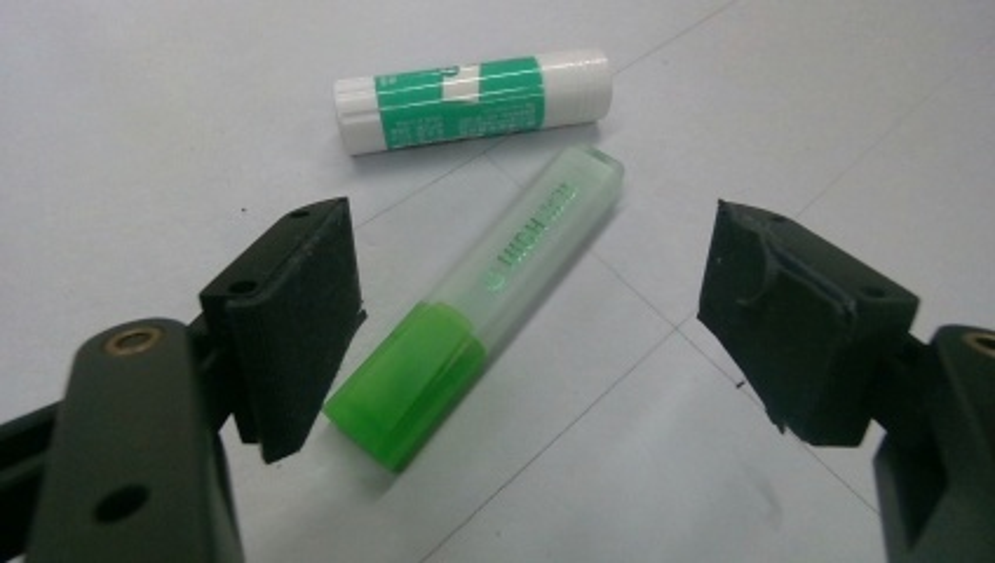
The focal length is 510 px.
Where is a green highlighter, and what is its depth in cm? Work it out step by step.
Pixel: (479, 299)
Endpoints: (451, 270), (515, 329)
Apparent size = sqrt((515 - 451)^2 + (329 - 270)^2) = 87 px
True size: about 2.5 cm
Distance from the camera = focal length * true size / apparent size = 510 * 2.5 / 87 = 14.7 cm
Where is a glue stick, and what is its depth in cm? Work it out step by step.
Pixel: (472, 99)
Endpoints: (336, 118), (611, 84)
Apparent size = sqrt((611 - 336)^2 + (118 - 84)^2) = 277 px
True size: about 9.5 cm
Distance from the camera = focal length * true size / apparent size = 510 * 9.5 / 277 = 17.5 cm
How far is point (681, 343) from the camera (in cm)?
15.3
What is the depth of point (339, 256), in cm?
10.1
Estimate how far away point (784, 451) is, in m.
0.138
